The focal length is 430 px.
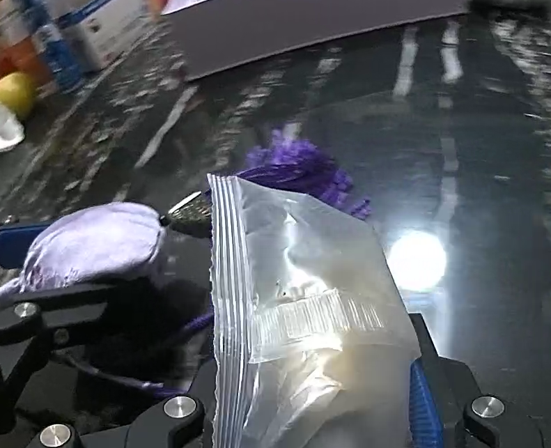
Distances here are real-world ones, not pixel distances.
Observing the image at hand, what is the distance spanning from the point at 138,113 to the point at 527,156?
10.41 inches

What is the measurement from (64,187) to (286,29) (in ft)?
0.63

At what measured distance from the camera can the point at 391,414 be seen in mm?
87

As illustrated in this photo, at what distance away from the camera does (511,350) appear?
12.2 cm

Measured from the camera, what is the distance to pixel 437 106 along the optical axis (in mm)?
213

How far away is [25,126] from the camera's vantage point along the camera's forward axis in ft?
1.25

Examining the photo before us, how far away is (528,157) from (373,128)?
0.08 m

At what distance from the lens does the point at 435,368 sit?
88 millimetres

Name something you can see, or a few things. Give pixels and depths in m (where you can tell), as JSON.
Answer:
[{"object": "lemon", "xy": [12, 91], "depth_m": 0.363}, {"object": "clear zip-lock bag", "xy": [301, 314]}]

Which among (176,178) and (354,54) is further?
(354,54)

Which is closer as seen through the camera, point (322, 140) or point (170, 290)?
point (170, 290)

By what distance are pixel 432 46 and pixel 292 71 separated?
0.320ft

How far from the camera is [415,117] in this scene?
0.696 ft

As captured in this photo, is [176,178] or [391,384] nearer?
[391,384]

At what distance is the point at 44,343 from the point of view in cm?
11.1

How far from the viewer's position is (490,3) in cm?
27.1

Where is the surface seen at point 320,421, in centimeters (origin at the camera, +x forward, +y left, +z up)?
(8.0, -0.8, -4.0)

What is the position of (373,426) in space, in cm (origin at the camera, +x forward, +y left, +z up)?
(8.4, -2.0, -4.4)
